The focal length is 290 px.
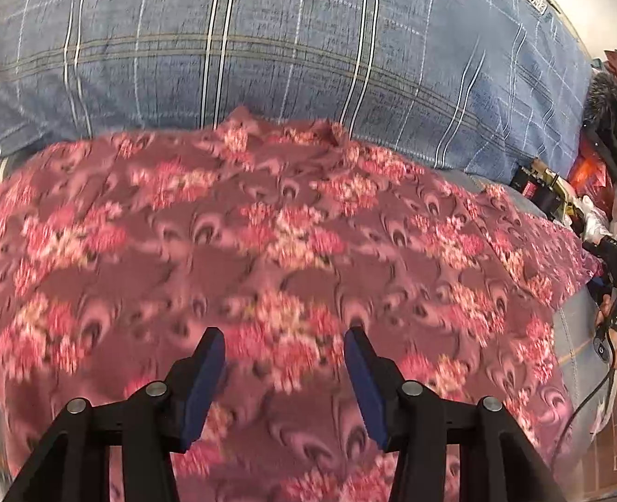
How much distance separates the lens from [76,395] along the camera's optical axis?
3.30 inches

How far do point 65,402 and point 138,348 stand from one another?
0.049 meters

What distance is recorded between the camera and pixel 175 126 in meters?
0.257

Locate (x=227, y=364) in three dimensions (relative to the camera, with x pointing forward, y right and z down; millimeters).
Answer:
(121, -37, 52)

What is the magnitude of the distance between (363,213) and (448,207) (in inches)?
3.96

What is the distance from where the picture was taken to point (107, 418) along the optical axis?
0.057 metres

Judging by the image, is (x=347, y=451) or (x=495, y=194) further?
(x=495, y=194)

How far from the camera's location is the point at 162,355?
115mm

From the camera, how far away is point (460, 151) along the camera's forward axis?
14.55 inches

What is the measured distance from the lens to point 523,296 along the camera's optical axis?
0.204 meters

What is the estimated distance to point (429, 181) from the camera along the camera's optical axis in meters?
0.267

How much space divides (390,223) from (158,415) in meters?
0.205

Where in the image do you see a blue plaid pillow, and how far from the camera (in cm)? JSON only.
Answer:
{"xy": [298, 49], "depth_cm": 23.9}

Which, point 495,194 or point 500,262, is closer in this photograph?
point 500,262

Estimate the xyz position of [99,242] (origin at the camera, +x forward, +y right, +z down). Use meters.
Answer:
(0.138, -0.125, -0.006)

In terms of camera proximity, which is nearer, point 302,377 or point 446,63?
point 302,377

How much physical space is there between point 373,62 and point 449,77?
115 mm

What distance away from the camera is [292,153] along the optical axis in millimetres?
239
